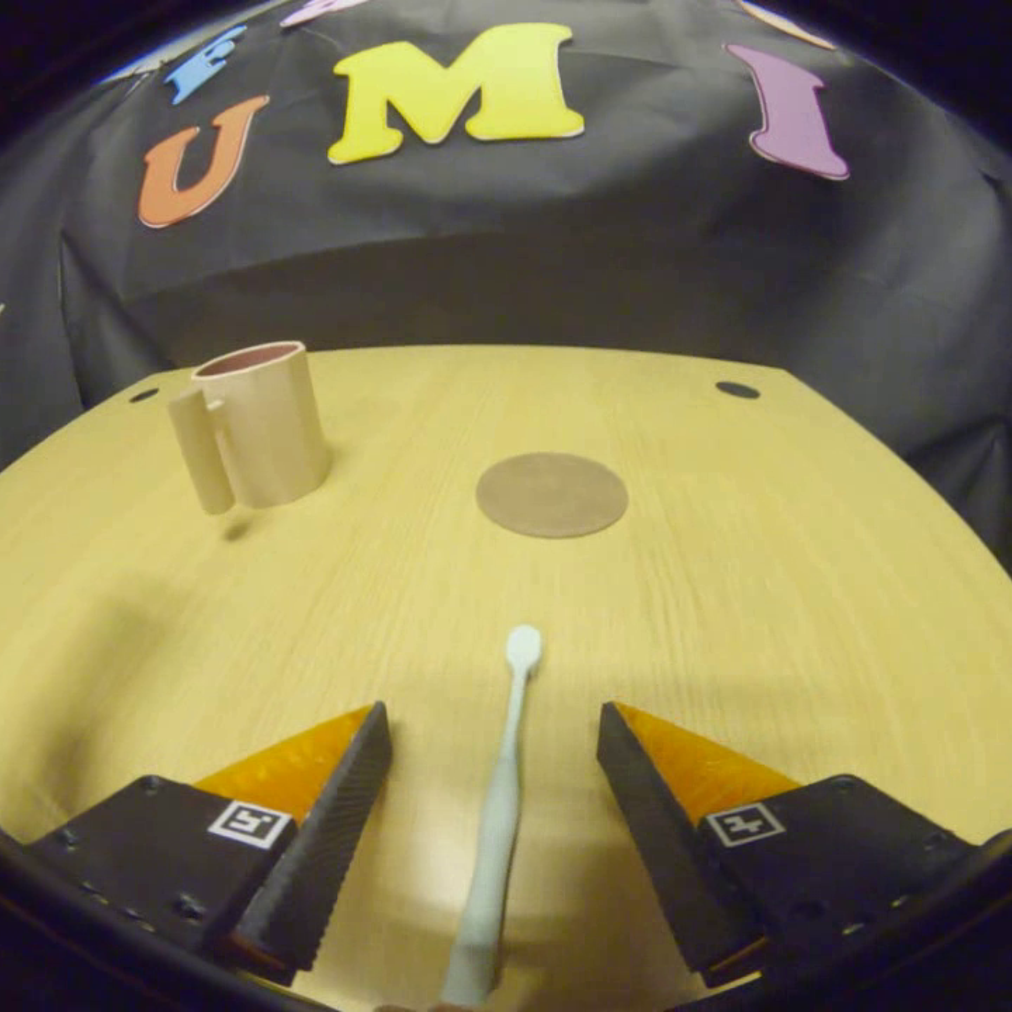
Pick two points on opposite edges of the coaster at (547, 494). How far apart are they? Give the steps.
Real size ~ 9.0 cm
Edges: (477, 495), (627, 495)
Size in the image = 627 - 477 = 150 px
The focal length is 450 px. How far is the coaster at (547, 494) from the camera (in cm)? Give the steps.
Distance from the camera = focal length * real size / size in the image = 450 * 9.0 / 150 = 27.0 cm
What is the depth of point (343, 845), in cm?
7.9
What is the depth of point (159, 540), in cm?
23.4
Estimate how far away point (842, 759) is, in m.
0.11
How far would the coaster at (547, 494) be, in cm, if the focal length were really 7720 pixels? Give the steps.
Distance from the camera = focal length * real size / size in the image = 7720 * 9.0 / 150 = 463.2 cm
